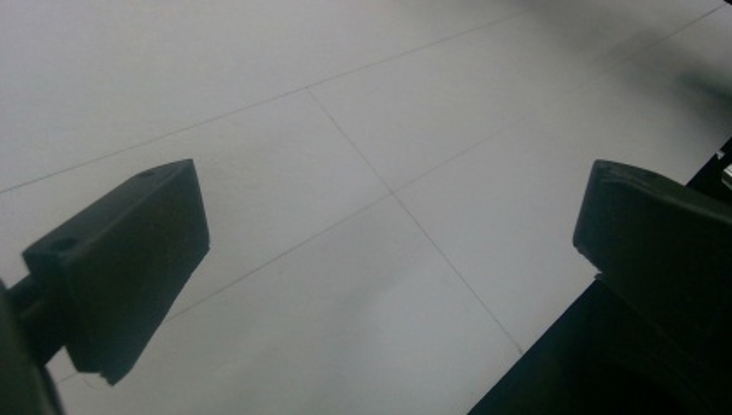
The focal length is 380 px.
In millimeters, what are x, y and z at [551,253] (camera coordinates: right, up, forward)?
(110, -27, 222)

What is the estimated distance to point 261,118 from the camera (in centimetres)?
22.5

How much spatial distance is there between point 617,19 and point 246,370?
1.532 feet

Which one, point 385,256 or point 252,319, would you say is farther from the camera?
point 385,256

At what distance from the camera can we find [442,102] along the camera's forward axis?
0.872ft

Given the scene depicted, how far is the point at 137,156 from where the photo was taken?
195 mm

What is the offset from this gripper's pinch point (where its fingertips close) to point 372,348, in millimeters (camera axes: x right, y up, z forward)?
(-2, -69, 65)

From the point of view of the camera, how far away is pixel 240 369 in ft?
0.513

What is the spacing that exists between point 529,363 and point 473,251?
2.45 inches

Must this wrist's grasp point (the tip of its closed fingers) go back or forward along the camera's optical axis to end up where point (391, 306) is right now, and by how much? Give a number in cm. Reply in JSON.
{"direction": "forward", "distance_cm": 7.6}

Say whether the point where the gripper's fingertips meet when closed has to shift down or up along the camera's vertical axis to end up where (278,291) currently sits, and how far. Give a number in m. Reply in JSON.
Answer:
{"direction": "down", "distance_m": 0.044}

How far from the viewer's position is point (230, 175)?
0.201 m

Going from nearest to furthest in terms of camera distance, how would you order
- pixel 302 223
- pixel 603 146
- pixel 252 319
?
1. pixel 252 319
2. pixel 302 223
3. pixel 603 146

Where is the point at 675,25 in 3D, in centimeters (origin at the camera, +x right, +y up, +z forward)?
(33.8, 19.9, 40.6)

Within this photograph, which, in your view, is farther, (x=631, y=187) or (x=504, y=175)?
(x=504, y=175)

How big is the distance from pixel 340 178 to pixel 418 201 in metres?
0.047

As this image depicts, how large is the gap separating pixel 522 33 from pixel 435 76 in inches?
4.68

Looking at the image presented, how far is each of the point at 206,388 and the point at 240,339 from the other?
22mm

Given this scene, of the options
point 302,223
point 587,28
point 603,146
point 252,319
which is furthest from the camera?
point 587,28

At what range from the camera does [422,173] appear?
0.230m

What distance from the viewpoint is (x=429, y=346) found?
179 millimetres

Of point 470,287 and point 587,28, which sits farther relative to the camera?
point 587,28

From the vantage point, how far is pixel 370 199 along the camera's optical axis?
213 mm

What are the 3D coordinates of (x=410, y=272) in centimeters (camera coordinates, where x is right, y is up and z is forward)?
(2.3, -3.4, 19.6)

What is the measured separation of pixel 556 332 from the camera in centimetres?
19.7

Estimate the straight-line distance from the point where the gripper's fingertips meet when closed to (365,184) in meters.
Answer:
0.110

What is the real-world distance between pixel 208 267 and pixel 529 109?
0.809 ft
